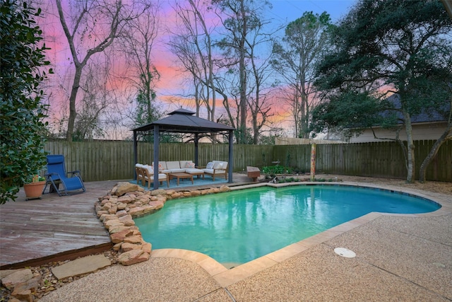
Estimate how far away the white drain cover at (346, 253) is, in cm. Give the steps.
Endpoints: (333, 250), (356, 255)
Physical size ≈ 28.9 cm
Size in pixels = √((356 − 333)² + (255 − 250)²) = 24 px
Focal length ≈ 220 px
Distance = focal length × physical size / size in pixels = 220 × 28.9 / 24 = 264.9 cm
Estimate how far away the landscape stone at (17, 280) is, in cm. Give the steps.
Endpoints: (2, 284), (31, 270)
Physical size ≈ 31.5 cm
Size in pixels = √((31 − 2)² + (284 − 270)²) = 32 px
Distance = focal length × physical size / size in pixels = 220 × 31.5 / 32 = 216.6 cm
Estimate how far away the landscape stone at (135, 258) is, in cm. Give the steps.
Endpoints: (117, 261), (149, 253)
Physical size ≈ 39.3 cm
Size in pixels = √((149 − 117)² + (261 − 253)²) = 33 px
Distance = focal length × physical size / size in pixels = 220 × 39.3 / 33 = 262.0 cm
